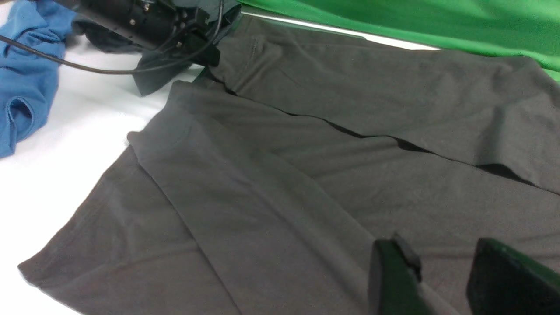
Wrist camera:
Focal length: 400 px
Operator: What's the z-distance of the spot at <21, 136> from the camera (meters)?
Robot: 0.50 m.
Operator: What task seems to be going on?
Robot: Folding or arranging cloth
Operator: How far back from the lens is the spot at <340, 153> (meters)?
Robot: 0.46 m.
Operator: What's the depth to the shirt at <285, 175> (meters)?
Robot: 0.45 m.
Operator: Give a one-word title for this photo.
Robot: Laundry
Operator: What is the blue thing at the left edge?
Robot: It is a crumpled piece of blue fabric, possibly clothing.
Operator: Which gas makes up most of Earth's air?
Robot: Nitrogen
